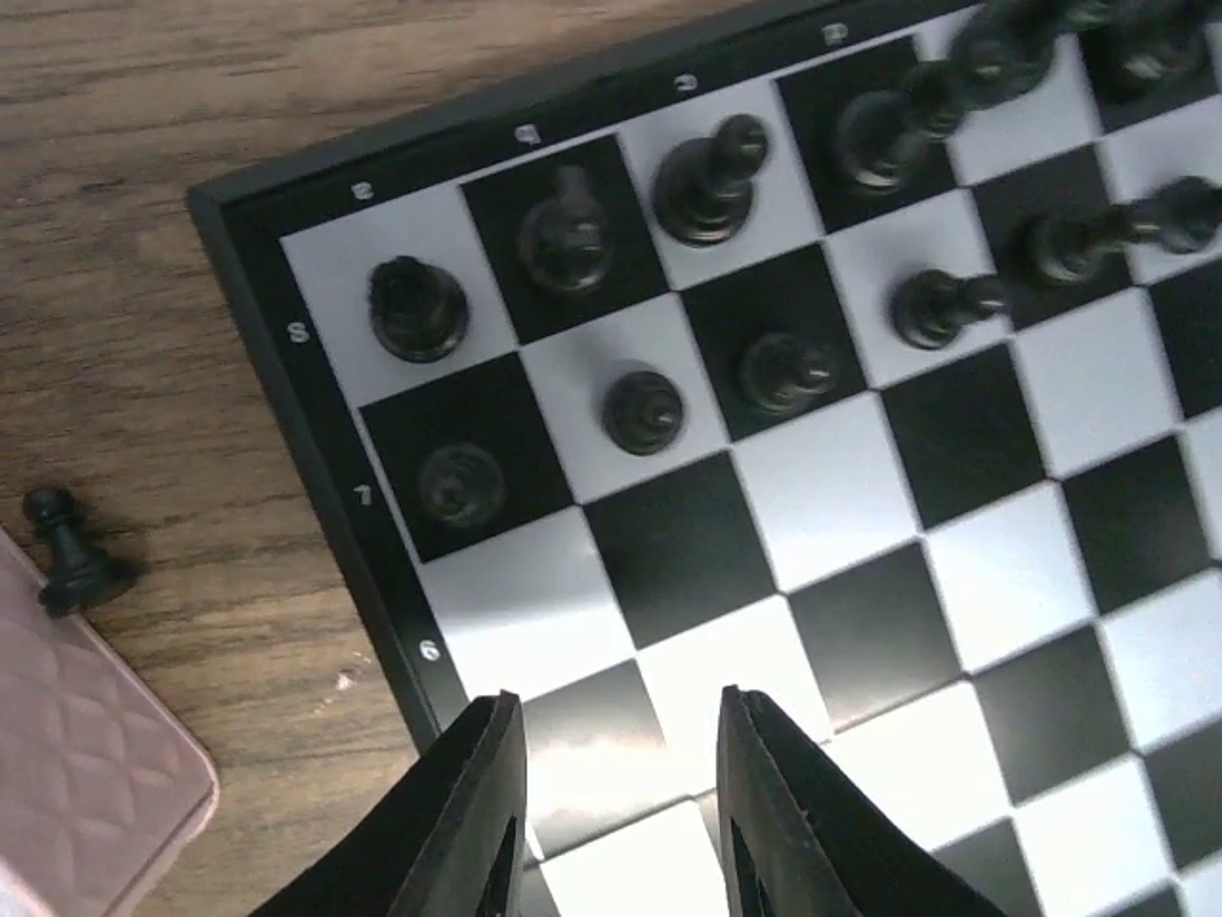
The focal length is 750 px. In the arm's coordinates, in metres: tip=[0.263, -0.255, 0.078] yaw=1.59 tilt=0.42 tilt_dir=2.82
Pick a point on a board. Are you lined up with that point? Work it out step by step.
Board: pixel (957, 562)
Going straight down, the gripper lands at: (584, 635)
Offset right in the image ≈ 0.078 m
Offset up in the image ≈ 0.011 m
Image right, in the arm's axes = (cos(yaw), sin(yaw)) = (cos(1.59), sin(1.59)) = (-0.019, 1.000)
Image up, in the arm's axes = (-sin(yaw), cos(yaw)) = (-1.000, -0.019)
Move = offset right × image right + offset up × image up = 0.078 × (-0.019, 1.000) + 0.011 × (-1.000, -0.019) = (-0.012, 0.078) m
New position = tip + move = (0.263, -0.255) + (-0.012, 0.078) = (0.251, -0.177) m
Distance to move = √((-0.012)² + 0.078²) = 0.079 m
Lined up (within 0.02 m)? 0.079 ≥ 0.02, so no
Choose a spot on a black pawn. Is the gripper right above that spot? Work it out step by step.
Black pawn: pixel (86, 577)
Going straight down, the gripper lands at: (584, 635)
Offset right in the image ≈ -0.092 m
Offset up in the image ≈ 0.014 m
Image right, in the arm's axes = (cos(yaw), sin(yaw)) = (cos(1.59), sin(1.59)) = (-0.019, 1.000)
Image up, in the arm's axes = (-sin(yaw), cos(yaw)) = (-1.000, -0.019)
Move = offset right × image right + offset up × image up = -0.092 × (-0.019, 1.000) + 0.014 × (-1.000, -0.019) = (-0.012, -0.092) m
New position = tip + move = (0.263, -0.255) + (-0.012, -0.092) = (0.251, -0.347) m
Distance to move = √((-0.012)² + (-0.092)²) = 0.093 m
Lined up (within 0.02 m)? 0.093 ≥ 0.02, so no
